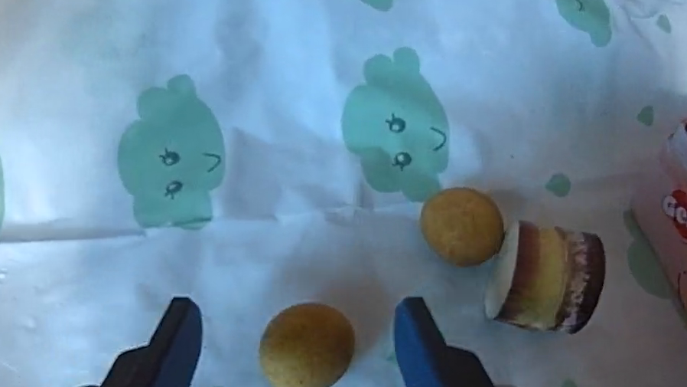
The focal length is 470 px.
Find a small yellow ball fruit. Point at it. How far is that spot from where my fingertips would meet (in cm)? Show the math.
Where the fingertips would meet: pixel (295, 313), depth ~ 13.1 cm
Small yellow ball fruit: pixel (306, 347), depth ~ 11.9 cm
Forward = object depth - fingertip depth = 11.9 - 13.1 = -1.2 cm
Right of the fingertips ~ 0.3 cm
Down from the fingertips ~ 0.6 cm
Straight-line distance = sqrt(forward**2 + right**2 + down**2) = sqrt((-1.2)**2 + 0.3**2 + 0.6**2) = 1.4 cm
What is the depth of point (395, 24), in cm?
18.7
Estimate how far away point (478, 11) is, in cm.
18.9
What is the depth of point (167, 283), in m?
0.15
